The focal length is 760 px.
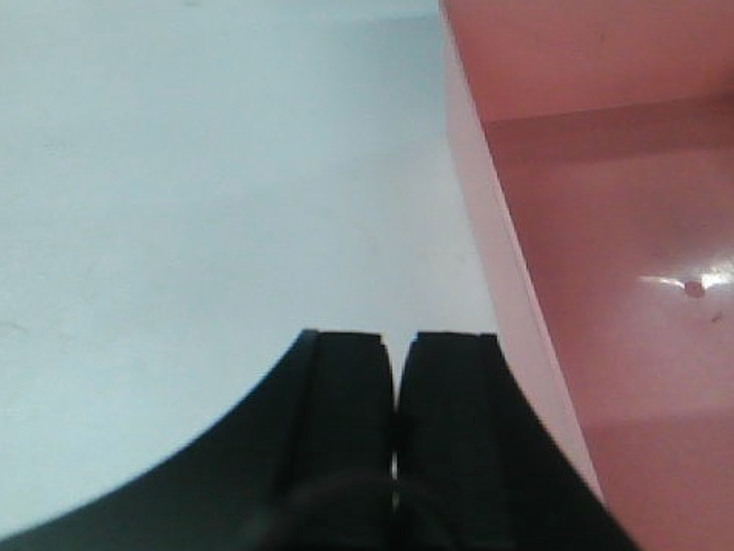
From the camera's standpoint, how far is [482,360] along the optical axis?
0.342 feet

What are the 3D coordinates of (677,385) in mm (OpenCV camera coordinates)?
(150, 53, 370)

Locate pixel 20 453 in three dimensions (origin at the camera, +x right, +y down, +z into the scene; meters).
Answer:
(-0.160, 0.082, 0.365)

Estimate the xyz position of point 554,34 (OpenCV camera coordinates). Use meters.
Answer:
(0.105, -0.134, 0.414)

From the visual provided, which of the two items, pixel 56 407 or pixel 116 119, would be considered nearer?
pixel 56 407

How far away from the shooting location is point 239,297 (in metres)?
0.406

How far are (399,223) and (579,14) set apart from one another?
15.2cm

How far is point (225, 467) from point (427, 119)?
40.8 centimetres

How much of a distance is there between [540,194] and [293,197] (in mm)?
143

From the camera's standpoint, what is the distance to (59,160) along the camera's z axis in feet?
1.473

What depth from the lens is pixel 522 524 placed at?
0.072 m

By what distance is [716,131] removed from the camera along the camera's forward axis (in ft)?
1.497

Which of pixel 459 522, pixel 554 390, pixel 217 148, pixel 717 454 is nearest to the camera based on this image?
pixel 459 522

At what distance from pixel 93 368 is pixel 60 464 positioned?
0.153ft

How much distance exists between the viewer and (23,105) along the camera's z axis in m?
0.472

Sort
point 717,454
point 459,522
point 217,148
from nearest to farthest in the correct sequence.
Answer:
point 459,522, point 717,454, point 217,148

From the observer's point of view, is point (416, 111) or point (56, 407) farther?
point (416, 111)

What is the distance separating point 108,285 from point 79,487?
0.103 m

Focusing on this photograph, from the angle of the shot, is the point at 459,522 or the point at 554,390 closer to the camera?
the point at 459,522

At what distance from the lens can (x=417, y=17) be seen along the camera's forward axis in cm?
51.6

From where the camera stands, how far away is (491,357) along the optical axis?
105 mm

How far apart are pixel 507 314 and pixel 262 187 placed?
6.70 inches

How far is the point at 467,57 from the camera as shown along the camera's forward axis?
41.7 centimetres
